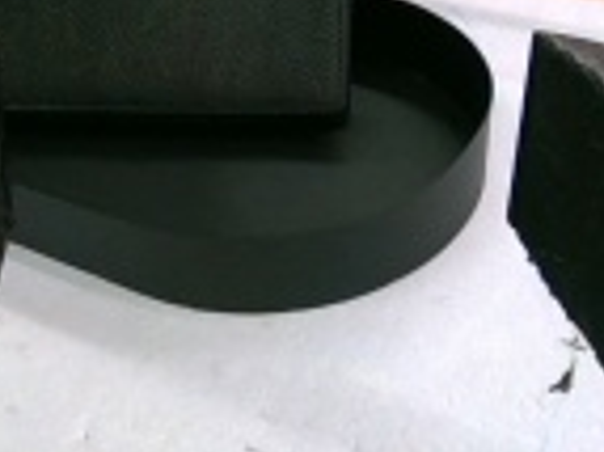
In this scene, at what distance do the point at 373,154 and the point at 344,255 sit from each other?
0.248 feet

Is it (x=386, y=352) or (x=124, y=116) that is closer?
(x=386, y=352)

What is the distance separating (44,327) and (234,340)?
58 millimetres

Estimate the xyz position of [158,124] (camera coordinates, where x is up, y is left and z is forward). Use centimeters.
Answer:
(3.9, 5.5, 34.4)

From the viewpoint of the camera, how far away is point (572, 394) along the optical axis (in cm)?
24.7

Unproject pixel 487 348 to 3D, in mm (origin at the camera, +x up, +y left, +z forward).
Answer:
(-33, -49, 260)

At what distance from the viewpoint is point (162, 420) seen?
0.244 m

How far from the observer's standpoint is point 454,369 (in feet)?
0.834

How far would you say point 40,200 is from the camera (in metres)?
0.275

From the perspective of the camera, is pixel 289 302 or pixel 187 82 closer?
pixel 289 302

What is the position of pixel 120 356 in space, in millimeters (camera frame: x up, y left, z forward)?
(-37, 52, 260)

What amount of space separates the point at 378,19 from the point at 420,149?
62mm

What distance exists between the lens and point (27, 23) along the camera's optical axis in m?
0.337

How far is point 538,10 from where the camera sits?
40.4cm

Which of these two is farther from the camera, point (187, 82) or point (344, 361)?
point (187, 82)

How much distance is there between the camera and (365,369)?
25.5cm

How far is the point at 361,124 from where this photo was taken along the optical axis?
0.343 metres

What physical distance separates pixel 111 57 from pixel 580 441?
203 millimetres

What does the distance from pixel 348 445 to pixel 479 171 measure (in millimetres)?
101

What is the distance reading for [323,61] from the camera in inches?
12.70

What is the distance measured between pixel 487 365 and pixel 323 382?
0.144 feet
